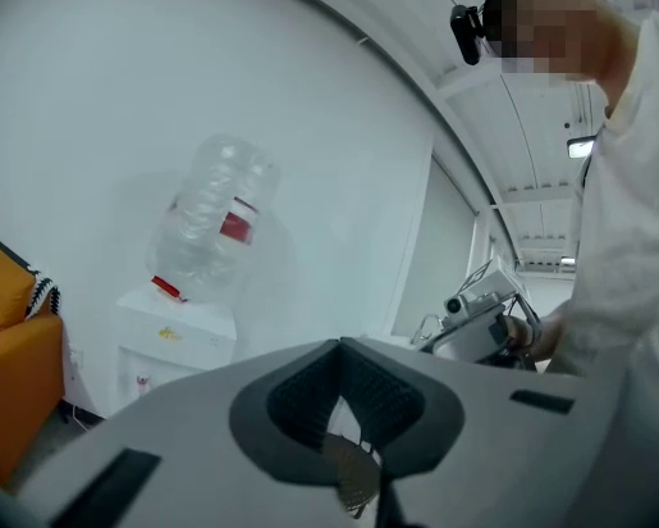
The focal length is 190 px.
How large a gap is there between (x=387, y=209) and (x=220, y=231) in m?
0.967

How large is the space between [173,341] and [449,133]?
100.46 inches

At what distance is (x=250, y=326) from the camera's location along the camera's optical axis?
78.2 cm

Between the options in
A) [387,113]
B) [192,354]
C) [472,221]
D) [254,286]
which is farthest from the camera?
[472,221]

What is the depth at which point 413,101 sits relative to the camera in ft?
4.132

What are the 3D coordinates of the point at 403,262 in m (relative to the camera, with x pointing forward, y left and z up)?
(1.257, -0.502, 0.008)

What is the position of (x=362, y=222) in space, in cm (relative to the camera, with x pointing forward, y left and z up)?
(104.2, -18.4, 23.0)

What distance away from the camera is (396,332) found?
1497mm

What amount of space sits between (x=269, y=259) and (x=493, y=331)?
78.2 centimetres

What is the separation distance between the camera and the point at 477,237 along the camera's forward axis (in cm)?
237.6

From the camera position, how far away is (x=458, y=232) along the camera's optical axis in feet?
6.846

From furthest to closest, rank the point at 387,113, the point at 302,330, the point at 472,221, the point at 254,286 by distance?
1. the point at 472,221
2. the point at 387,113
3. the point at 302,330
4. the point at 254,286

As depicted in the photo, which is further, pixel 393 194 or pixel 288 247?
pixel 393 194

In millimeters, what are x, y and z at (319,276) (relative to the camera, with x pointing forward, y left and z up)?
(932, 49, -59)

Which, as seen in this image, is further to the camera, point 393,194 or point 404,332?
point 404,332

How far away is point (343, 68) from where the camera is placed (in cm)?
89.0

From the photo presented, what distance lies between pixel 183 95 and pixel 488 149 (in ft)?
9.007

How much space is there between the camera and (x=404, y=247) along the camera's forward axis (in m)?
1.256

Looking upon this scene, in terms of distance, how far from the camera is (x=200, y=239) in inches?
16.80

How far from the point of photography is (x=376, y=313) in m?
1.160

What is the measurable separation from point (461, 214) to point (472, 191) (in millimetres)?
403

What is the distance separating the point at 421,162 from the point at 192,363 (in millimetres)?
1759
